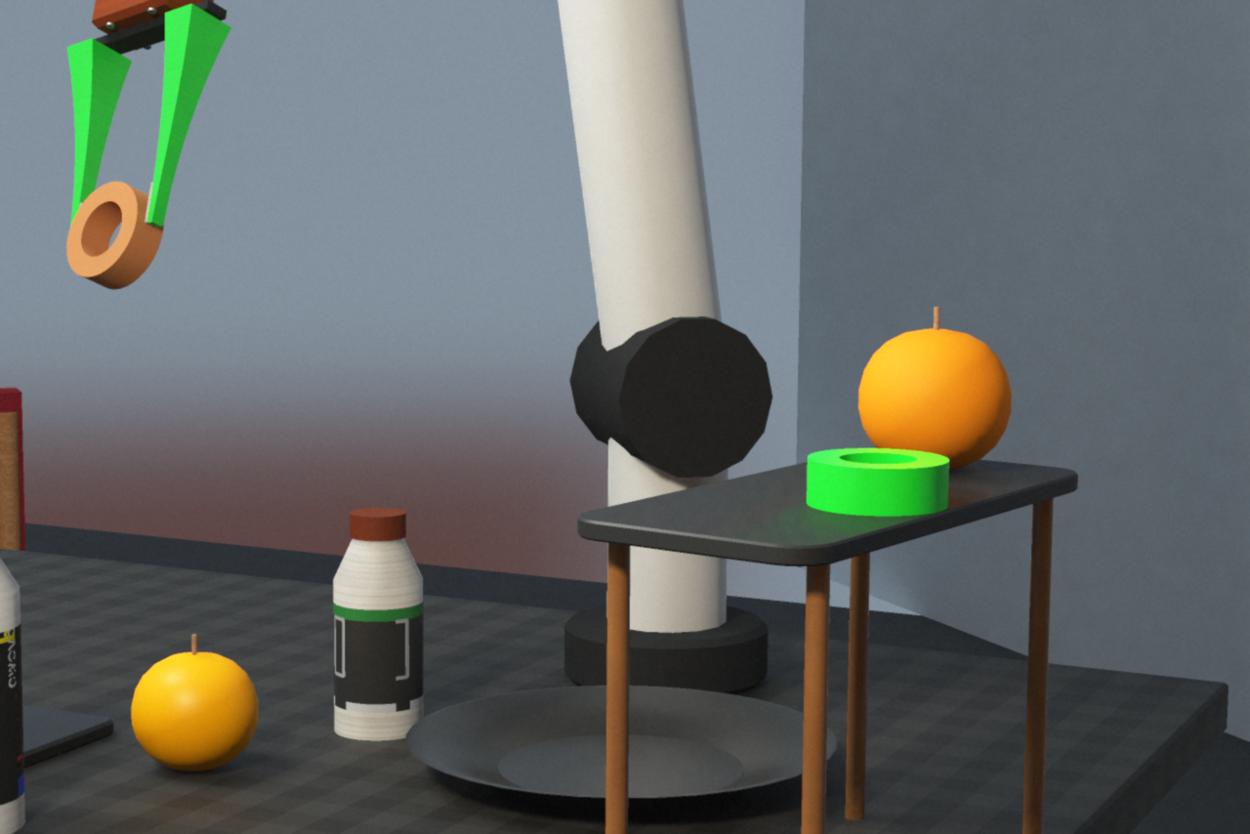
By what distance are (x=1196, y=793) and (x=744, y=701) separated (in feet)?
10.564

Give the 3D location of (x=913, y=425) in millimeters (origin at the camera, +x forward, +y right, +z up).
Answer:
(1051, 126, -4)

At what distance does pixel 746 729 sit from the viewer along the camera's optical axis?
126.3 centimetres

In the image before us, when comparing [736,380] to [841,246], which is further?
[841,246]

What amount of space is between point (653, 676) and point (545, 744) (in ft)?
0.404

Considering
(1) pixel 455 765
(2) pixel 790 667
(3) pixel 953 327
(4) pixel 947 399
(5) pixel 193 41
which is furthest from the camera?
(3) pixel 953 327

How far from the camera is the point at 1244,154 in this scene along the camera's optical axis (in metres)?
4.616

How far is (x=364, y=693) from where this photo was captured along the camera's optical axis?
4.179 feet

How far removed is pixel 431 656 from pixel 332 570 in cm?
488.9

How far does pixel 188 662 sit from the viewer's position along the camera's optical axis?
1203 millimetres

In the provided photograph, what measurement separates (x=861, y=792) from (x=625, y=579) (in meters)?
0.238

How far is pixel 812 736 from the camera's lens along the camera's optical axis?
3.006ft

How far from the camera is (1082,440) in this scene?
516.1 cm

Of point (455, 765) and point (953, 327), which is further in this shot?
point (953, 327)

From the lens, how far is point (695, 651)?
1362 millimetres

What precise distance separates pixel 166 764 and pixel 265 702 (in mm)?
156

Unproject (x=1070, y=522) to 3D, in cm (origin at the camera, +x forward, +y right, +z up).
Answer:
(521.5, 96.5, -22.9)

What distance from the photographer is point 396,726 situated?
127.9 centimetres

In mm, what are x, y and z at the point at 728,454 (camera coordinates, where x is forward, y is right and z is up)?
(1364, 58, -21)

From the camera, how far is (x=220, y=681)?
3.929 feet

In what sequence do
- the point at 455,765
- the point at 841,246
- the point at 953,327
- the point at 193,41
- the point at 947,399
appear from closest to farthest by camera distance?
the point at 947,399 → the point at 455,765 → the point at 193,41 → the point at 953,327 → the point at 841,246

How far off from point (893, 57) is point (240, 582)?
14.285ft
